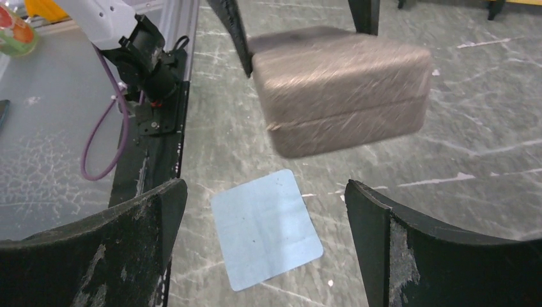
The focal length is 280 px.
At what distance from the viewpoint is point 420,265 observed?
0.072m

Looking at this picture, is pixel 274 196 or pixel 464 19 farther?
pixel 464 19

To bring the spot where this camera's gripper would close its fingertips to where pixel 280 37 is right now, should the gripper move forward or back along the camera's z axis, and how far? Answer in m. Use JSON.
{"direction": "forward", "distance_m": 0.040}

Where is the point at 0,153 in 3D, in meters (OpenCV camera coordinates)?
(-0.563, 0.003, 0.562)

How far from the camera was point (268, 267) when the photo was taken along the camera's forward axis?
1.220 feet

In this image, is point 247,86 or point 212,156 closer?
point 212,156

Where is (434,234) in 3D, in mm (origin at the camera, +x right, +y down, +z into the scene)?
(42, 22, 72)

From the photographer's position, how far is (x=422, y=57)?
0.100 meters

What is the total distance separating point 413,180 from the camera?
1.260 ft

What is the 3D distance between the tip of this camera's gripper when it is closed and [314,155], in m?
0.046

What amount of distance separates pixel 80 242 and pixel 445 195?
1.339 ft

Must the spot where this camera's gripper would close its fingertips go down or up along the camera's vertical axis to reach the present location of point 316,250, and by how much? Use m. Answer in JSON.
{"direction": "down", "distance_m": 0.112}

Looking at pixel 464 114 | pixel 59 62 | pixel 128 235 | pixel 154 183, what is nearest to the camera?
pixel 128 235

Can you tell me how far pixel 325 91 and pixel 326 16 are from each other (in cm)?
52.0

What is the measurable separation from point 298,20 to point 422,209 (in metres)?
0.421

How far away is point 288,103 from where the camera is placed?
100mm

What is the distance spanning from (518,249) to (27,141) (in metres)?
0.755

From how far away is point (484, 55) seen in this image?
0.444 meters

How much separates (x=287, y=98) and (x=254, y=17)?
56.2 cm

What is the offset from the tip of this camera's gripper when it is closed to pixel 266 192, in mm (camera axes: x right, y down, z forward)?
(-9, 42, 269)

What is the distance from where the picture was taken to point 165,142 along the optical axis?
49.2 cm

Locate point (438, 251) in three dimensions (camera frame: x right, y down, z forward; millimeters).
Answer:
(38, 23, 65)

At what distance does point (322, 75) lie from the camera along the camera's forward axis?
98 mm

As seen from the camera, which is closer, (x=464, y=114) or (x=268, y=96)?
(x=268, y=96)

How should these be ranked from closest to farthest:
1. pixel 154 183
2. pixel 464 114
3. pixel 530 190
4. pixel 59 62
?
1. pixel 530 190
2. pixel 464 114
3. pixel 154 183
4. pixel 59 62

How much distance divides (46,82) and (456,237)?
82.3 centimetres

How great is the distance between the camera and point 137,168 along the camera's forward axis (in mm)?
477
